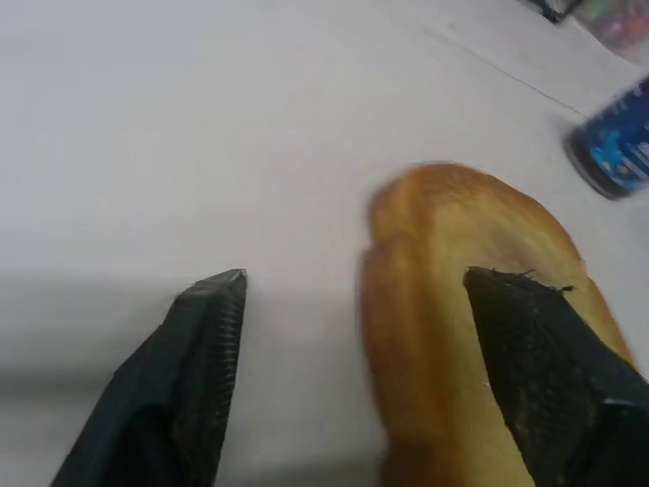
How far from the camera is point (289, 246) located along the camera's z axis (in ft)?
0.405

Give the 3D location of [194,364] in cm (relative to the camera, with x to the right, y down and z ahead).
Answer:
(-2.2, 1.9, 6.7)

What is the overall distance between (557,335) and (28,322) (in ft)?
0.333

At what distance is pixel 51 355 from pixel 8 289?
0.017 m

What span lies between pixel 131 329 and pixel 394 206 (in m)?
0.088

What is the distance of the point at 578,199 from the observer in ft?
0.830

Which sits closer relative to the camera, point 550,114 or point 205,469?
point 205,469

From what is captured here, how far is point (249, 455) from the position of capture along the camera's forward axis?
8.7 centimetres

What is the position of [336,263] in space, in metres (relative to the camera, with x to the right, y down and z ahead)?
(0.003, 0.005, 0.129)

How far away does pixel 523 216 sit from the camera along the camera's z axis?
16.2 centimetres

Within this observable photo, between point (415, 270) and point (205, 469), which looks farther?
point (415, 270)

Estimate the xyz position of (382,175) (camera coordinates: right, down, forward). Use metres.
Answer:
(0.023, -0.030, 0.165)

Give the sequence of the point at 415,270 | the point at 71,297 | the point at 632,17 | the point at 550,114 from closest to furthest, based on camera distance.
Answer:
the point at 71,297, the point at 415,270, the point at 550,114, the point at 632,17

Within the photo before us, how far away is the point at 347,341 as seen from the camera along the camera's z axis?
0.383 feet

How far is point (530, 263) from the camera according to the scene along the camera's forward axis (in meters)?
0.147

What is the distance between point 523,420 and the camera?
7.5cm

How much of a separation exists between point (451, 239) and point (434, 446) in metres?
0.064

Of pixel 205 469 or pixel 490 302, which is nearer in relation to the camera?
pixel 205 469

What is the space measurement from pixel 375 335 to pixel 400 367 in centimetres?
1.4

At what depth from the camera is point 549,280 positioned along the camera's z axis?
14.8 centimetres

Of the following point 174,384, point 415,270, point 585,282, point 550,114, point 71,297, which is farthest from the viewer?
point 550,114

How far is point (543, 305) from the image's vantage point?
74 mm
